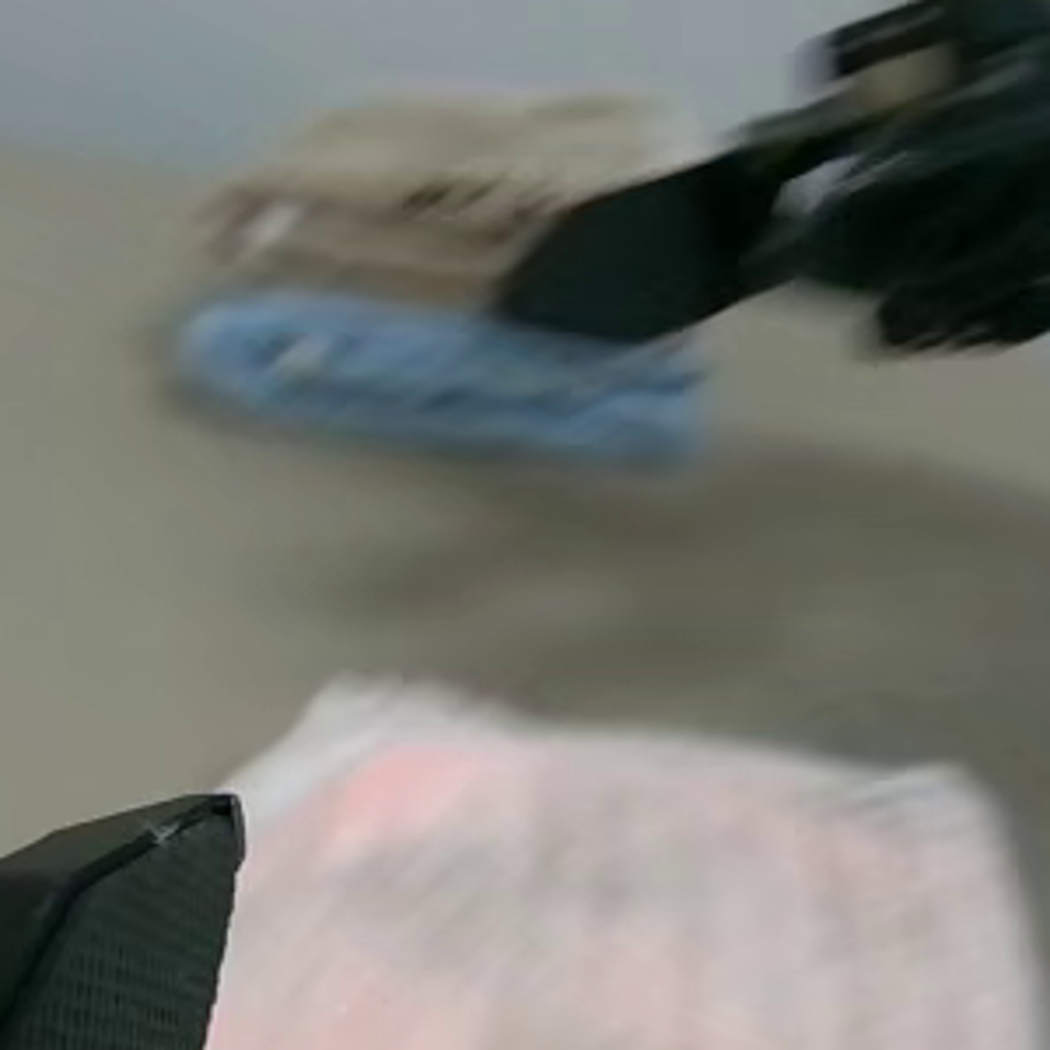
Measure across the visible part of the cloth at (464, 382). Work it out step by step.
True size ≈ 16.5 cm
Opposite edges: (180, 339), (699, 419)
Size in pixels = sqrt((699 - 180)^2 + (419 - 339)^2) = 525 px
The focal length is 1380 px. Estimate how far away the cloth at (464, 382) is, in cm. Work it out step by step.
Depth = focal length * true size / size in pixels = 1380 * 16.5 / 525 = 43.4 cm
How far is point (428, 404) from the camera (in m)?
0.43
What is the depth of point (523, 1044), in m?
0.20
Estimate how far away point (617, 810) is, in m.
0.25
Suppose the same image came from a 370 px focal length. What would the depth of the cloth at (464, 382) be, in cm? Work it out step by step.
Depth = focal length * true size / size in pixels = 370 * 16.5 / 525 = 11.6 cm
